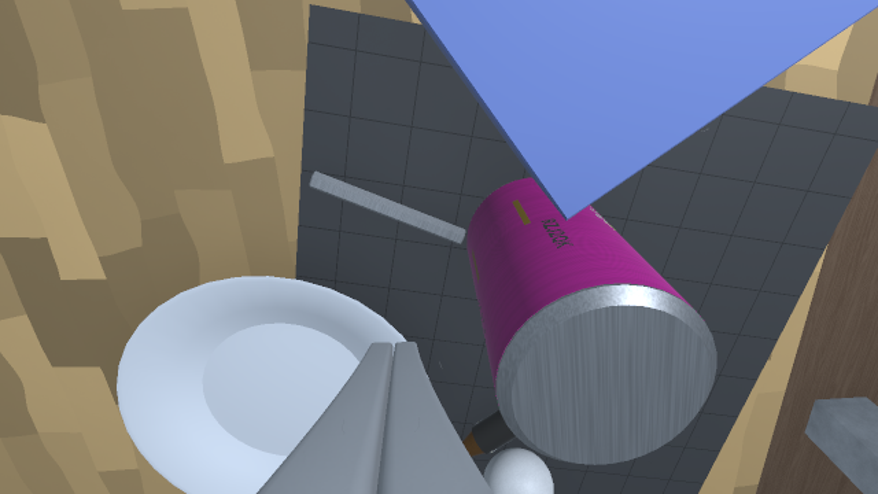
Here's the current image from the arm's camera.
Question: please estimate depth for the driver bit at <386, 207>
Measure in millimetres.
Answer: 236 mm

Question: What is the up/down distance the TCP must travel in the tool frame to align with the plate at <239, 376>? Measure in millimetres.
Answer: 105 mm down

Question: If I wanted my jaws lined up with the can at <582, 332>, how far would I slide sideways? Measure in millimetres.
Answer: 52 mm to the right

Question: Q: how far are the fingertips from the ball at <517, 474>? Measure in millimetres.
Answer: 188 mm

Question: Which way should I jog the tool to line it up with the plate at <239, 376>, left or right?
Answer: left

